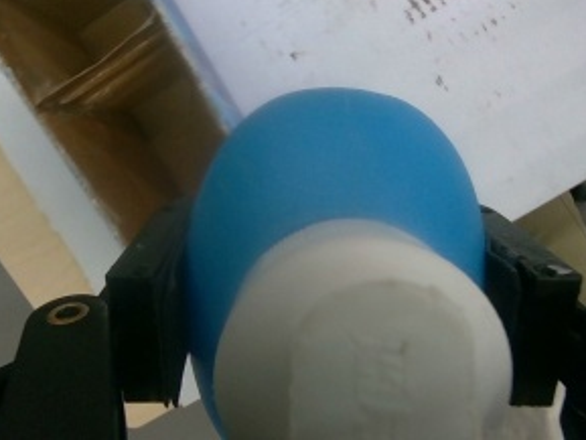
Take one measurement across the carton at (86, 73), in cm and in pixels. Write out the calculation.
Actual size ~ 10.1 cm
Edges: (34, 110), (163, 22)
Size in pixels = sqrt((163 - 34)**2 + (110 - 22)**2) = 156 px
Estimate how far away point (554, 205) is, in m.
0.57
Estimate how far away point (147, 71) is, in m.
0.35
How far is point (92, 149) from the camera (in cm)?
31.6
